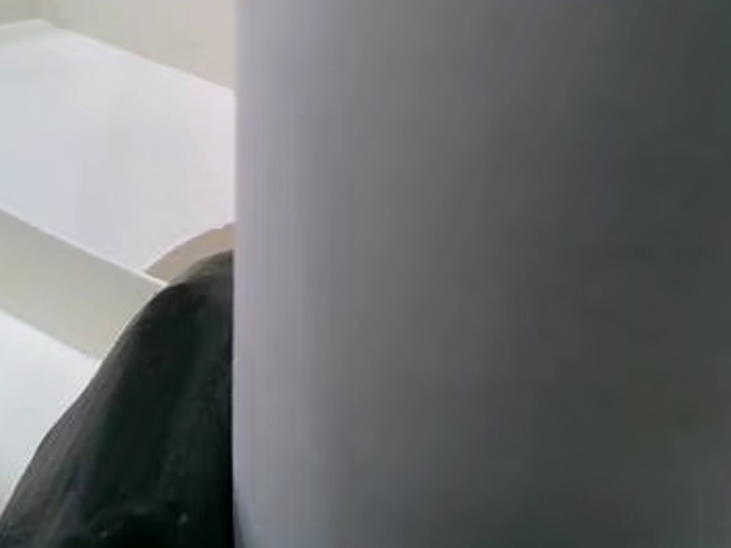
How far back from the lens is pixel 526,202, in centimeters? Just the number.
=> 5.1
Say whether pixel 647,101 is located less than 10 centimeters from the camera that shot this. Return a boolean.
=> true
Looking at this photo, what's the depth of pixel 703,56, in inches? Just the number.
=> 1.7
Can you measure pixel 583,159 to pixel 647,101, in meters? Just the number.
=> 0.005
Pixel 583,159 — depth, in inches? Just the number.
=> 1.9
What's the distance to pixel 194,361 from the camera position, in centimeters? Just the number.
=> 6.6
